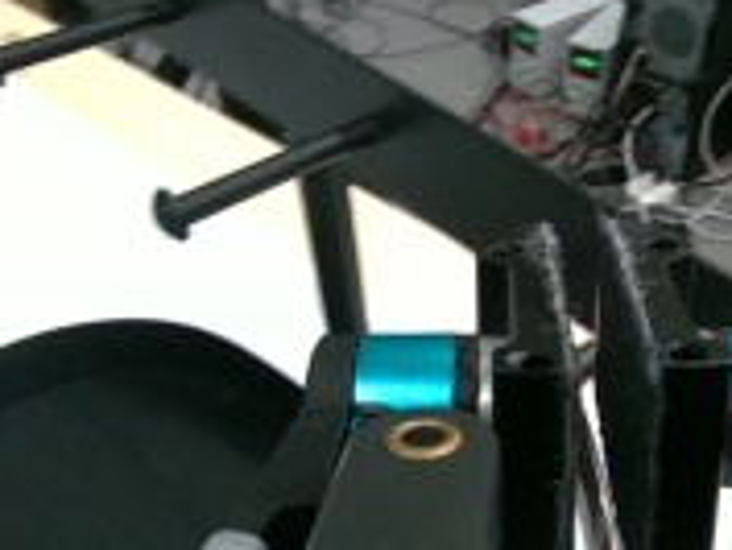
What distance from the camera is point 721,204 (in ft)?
5.015

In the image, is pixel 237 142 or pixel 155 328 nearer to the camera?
pixel 155 328

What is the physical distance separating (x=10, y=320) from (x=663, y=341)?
375 mm

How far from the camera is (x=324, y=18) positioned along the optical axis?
2.158 meters

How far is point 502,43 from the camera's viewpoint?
6.340 ft

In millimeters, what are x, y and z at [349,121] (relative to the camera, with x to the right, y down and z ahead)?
(-2, -28, 169)

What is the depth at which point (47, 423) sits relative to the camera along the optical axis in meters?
0.360

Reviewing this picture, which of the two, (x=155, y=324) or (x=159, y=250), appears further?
(x=159, y=250)

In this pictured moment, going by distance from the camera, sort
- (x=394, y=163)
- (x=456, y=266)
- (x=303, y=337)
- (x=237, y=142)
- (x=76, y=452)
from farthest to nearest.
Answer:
(x=237, y=142) → (x=456, y=266) → (x=303, y=337) → (x=76, y=452) → (x=394, y=163)

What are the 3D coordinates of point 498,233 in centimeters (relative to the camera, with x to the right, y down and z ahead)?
(2.2, -0.7, 14.8)

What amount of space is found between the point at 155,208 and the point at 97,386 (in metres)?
0.245

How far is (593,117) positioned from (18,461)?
1.496 meters

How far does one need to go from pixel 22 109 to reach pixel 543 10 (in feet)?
4.570

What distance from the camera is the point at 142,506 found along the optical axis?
0.326 m

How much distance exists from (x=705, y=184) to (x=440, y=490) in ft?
5.349

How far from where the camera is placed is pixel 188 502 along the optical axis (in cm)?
32.5

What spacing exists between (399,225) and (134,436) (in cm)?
16.7

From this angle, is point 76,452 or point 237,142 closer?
point 76,452

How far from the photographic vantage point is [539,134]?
1727mm

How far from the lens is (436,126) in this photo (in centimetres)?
15.0

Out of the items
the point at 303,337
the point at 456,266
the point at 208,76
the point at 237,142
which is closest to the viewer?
the point at 208,76

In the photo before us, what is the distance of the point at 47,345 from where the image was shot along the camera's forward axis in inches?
14.11

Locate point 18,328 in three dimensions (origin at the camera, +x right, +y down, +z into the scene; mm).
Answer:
(-146, 24, 409)
